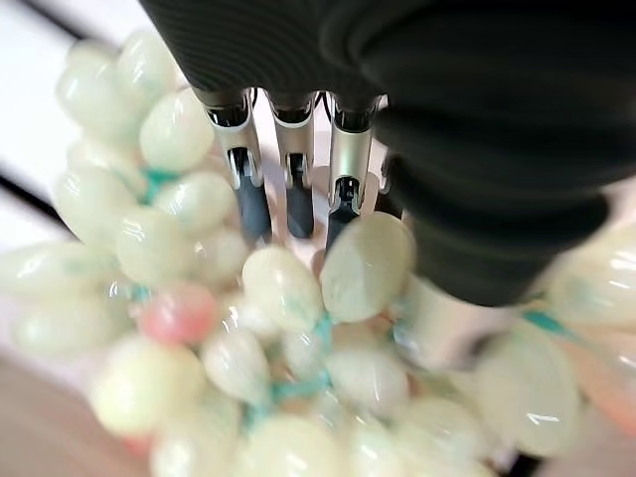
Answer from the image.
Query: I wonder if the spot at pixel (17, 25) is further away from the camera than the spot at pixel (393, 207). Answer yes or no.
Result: Yes
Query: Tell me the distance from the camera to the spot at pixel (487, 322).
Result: 7.0cm
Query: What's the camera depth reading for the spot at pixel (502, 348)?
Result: 8.2cm
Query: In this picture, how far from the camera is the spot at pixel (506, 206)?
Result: 4.3cm
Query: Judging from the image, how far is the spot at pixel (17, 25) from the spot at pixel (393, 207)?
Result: 20.6cm
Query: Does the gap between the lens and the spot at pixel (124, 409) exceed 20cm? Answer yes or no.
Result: No
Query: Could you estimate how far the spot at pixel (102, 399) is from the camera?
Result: 9.3cm
